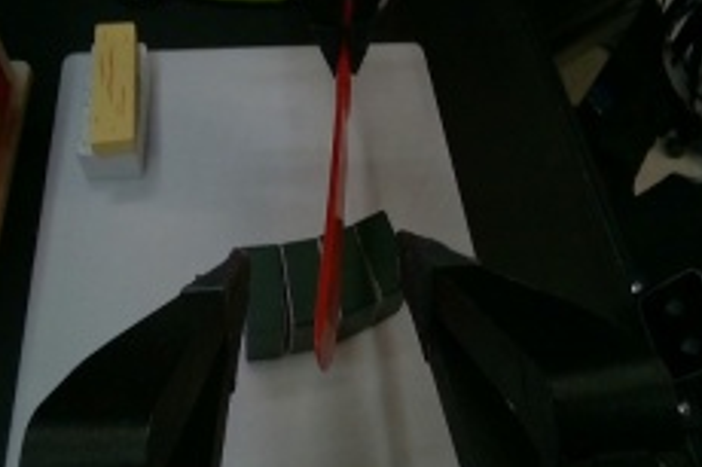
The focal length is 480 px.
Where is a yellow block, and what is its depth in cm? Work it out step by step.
Position in the image: (114, 59)
Endpoints: (112, 154), (118, 26)
Size in the image = sqrt((118 - 112)^2 + (154 - 26)^2) = 128 px
True size: about 8.2 cm
Depth = focal length * true size / size in the image = 480 * 8.2 / 128 = 30.7 cm
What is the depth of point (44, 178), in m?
0.326
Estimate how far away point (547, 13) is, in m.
0.593
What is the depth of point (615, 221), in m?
0.342
